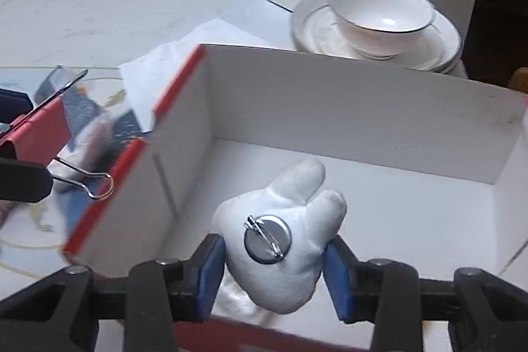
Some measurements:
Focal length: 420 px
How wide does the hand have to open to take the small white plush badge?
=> 4.6 cm
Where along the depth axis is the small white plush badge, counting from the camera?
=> 13.7 cm
